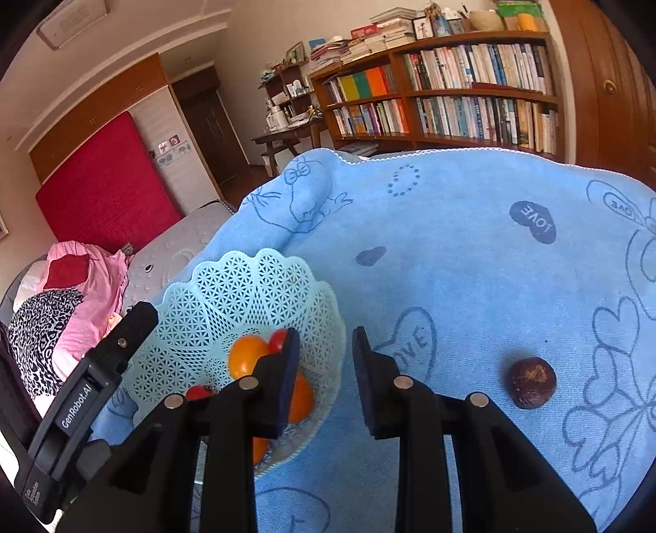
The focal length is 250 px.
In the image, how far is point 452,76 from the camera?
799 millimetres

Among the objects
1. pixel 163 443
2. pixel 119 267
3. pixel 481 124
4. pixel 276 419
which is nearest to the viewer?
pixel 163 443

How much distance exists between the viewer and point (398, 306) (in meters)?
0.219

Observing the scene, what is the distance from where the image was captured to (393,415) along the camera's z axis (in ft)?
0.219

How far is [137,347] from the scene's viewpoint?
10.8 centimetres

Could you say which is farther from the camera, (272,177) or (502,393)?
(272,177)

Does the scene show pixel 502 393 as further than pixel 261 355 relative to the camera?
No

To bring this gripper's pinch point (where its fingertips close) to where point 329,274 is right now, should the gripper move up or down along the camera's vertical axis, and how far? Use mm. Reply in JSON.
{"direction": "up", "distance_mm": 33}

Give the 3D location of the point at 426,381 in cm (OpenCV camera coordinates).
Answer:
(7.5, 8.3, 16.5)

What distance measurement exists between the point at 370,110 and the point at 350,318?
1.604m

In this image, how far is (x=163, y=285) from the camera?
1.206 meters

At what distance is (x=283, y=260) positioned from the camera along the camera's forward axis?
235 millimetres

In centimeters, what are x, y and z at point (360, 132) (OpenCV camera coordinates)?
(24.6, -97.8, 158.7)

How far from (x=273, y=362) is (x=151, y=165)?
3351 millimetres

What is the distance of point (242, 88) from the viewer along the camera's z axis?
310.1cm

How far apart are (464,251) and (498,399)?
6.09 inches

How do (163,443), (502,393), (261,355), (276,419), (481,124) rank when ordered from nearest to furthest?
1. (163,443)
2. (276,419)
3. (502,393)
4. (261,355)
5. (481,124)

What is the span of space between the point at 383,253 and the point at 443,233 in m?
0.075

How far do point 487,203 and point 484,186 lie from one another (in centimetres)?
3.8

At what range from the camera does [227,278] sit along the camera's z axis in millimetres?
258

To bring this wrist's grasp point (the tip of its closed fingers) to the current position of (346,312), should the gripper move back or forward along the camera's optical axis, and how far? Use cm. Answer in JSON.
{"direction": "forward", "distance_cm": 10.7}

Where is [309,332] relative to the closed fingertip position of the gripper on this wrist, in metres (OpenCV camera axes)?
(-0.015, 0.018, 0.086)

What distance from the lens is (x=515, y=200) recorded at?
25.5 cm

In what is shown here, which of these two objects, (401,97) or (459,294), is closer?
(459,294)

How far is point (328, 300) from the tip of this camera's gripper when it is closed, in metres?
0.065

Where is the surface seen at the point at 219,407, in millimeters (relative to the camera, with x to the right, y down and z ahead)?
(-33, 43, 65)

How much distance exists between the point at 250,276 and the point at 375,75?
5.038ft
